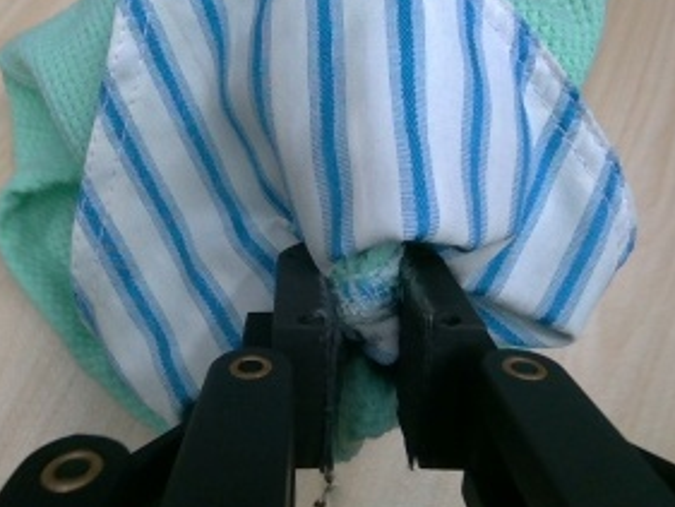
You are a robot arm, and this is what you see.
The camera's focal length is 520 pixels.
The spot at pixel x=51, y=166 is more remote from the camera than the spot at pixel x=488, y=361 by 6.3 centimeters.
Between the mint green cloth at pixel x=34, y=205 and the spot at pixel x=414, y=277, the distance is 10.9 centimeters.
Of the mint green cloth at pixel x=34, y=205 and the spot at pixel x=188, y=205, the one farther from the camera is the mint green cloth at pixel x=34, y=205.
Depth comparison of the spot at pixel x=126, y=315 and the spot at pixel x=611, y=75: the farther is the spot at pixel x=611, y=75.
